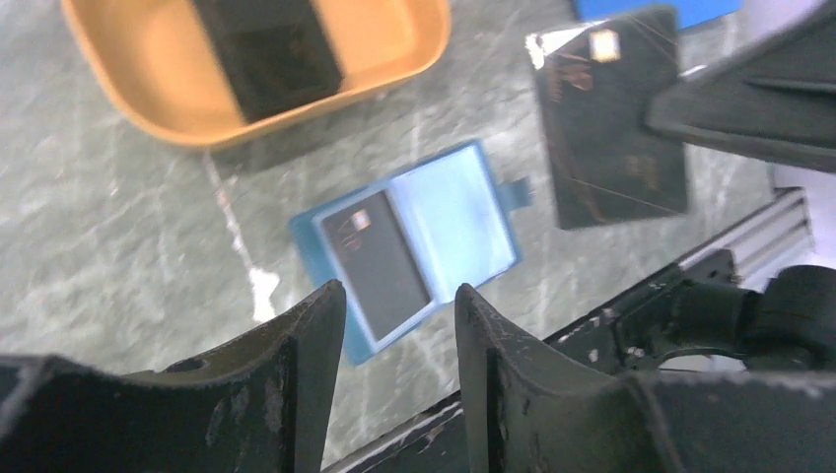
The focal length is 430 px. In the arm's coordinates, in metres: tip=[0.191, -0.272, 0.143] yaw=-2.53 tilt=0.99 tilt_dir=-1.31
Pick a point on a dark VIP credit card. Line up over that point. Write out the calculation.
Dark VIP credit card: pixel (604, 63)
Spot straight below the gripper: (312, 269)
Error right in the picture ≈ 0.082 m
Error up in the picture ≈ 0.090 m
Picture right, in the arm's axes = (cos(yaw), sin(yaw)) = (cos(-2.53), sin(-2.53)) = (-0.819, -0.574)
Picture up, in the arm's axes = (-sin(yaw), cos(yaw)) = (0.574, -0.819)
Move = error right × picture right + error up × picture up = 0.082 × (-0.819, -0.574) + 0.090 × (0.574, -0.819) = (-0.015, -0.121) m
Target = tip + move = (0.191, -0.272) + (-0.015, -0.121) = (0.176, -0.393) m
Length of the move = √((-0.015)² + (-0.121)²) = 0.122 m
Lined up already (within 0.02 m)? 0.122 ≥ 0.02, so no
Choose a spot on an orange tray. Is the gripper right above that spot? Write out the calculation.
Orange tray: pixel (140, 36)
Spot straight below the gripper: (312, 269)
Error right in the picture ≈ -0.092 m
Error up in the picture ≈ 0.125 m
Picture right, in the arm's axes = (cos(yaw), sin(yaw)) = (cos(-2.53), sin(-2.53)) = (-0.819, -0.574)
Picture up, in the arm's axes = (-sin(yaw), cos(yaw)) = (0.574, -0.819)
Move = error right × picture right + error up × picture up = -0.092 × (-0.819, -0.574) + 0.125 × (0.574, -0.819) = (0.147, -0.050) m
Target = tip + move = (0.191, -0.272) + (0.147, -0.050) = (0.338, -0.322) m
Length of the move = √(0.147² + (-0.050)²) = 0.155 m
Lined up (within 0.02 m)? 0.155 ≥ 0.02, so no
